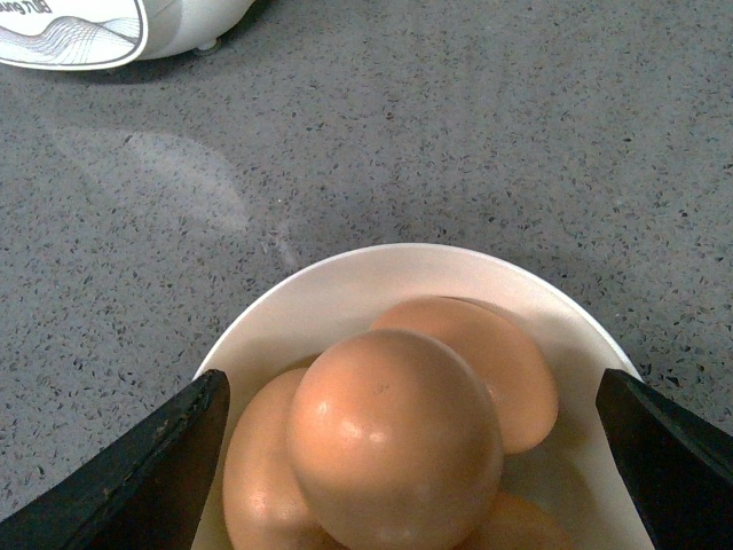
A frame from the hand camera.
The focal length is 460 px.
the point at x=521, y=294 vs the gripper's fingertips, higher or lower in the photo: higher
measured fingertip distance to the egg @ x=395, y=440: 27 mm
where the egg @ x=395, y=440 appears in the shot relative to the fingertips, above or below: below
